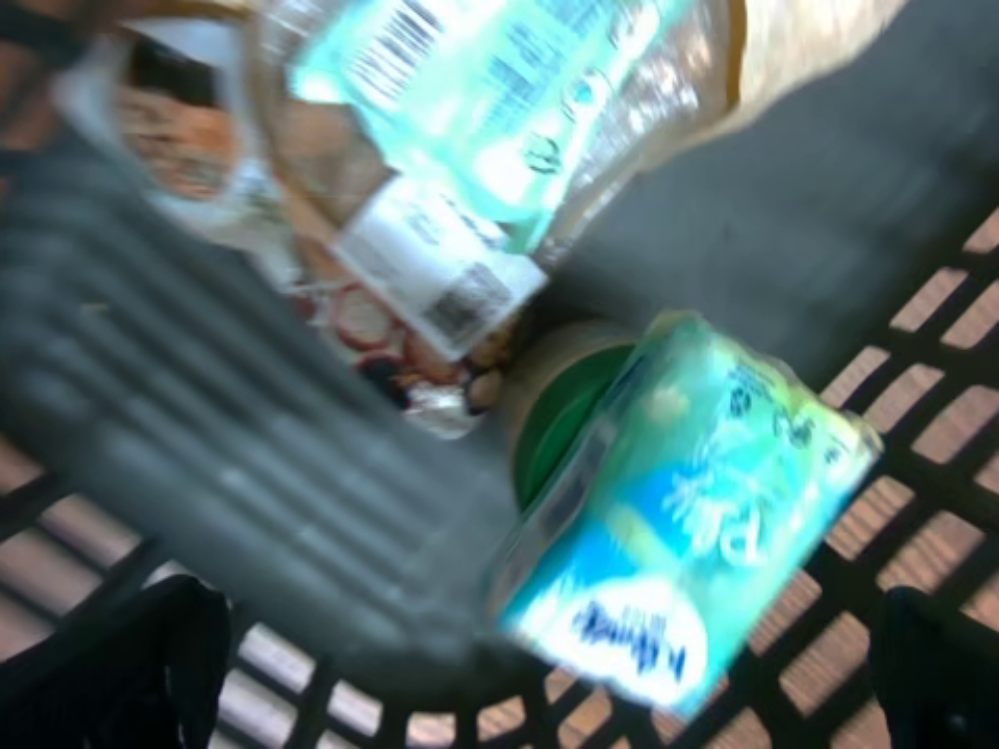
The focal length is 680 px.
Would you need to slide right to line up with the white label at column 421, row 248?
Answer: No.
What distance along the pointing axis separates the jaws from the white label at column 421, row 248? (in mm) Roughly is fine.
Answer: 118 millimetres.
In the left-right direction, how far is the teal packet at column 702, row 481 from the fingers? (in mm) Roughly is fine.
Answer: 32 millimetres to the right.
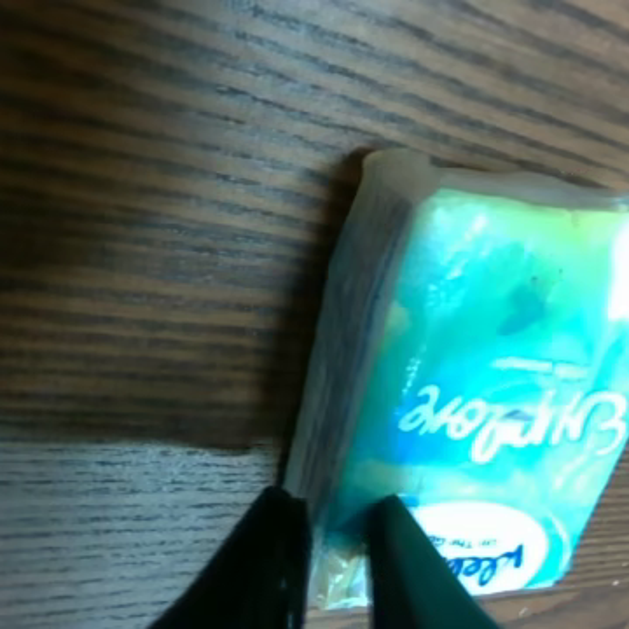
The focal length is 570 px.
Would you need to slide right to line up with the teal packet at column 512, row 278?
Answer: Yes.
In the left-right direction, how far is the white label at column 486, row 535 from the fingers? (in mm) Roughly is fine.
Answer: 28 millimetres to the right.
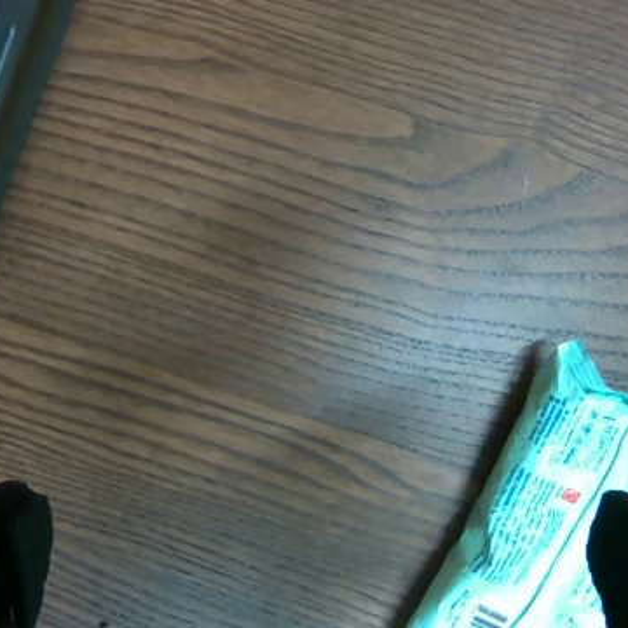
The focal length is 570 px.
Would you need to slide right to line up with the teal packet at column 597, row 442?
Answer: Yes.
